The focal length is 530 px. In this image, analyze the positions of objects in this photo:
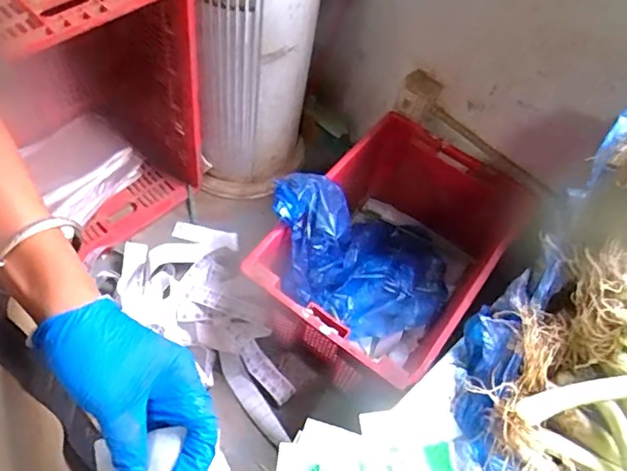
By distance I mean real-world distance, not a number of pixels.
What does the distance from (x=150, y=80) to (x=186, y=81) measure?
12.6 centimetres

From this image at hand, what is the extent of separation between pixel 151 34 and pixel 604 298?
3.660 feet

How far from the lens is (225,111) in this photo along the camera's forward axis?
4.280 feet

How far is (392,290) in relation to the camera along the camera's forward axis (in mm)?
1327

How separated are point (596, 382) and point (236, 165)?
1.185 metres

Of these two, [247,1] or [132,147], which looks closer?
[247,1]

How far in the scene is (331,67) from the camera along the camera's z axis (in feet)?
5.701

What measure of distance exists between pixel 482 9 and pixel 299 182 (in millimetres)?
536

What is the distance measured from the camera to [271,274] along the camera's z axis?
1108 millimetres

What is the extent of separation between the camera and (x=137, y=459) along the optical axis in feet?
0.972

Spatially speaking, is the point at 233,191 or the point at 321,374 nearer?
the point at 321,374

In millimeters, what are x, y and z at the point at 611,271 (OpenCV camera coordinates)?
(240, 29, 437)

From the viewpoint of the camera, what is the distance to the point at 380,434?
0.443 m

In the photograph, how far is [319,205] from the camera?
1.174 meters

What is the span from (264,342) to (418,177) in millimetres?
587

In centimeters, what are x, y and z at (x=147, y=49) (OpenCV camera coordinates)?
(-40.1, -44.7, 124.9)

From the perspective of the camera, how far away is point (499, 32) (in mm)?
1142

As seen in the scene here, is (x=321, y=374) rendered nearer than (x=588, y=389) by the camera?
No

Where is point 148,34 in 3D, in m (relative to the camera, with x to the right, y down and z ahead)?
(-0.386, -0.470, 1.215)

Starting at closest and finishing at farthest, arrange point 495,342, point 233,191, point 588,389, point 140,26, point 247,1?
1. point 588,389
2. point 495,342
3. point 247,1
4. point 140,26
5. point 233,191

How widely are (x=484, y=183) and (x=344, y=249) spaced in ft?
1.266

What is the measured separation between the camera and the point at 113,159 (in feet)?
4.862

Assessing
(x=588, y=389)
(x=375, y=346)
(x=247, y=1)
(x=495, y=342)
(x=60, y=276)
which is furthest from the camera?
(x=375, y=346)
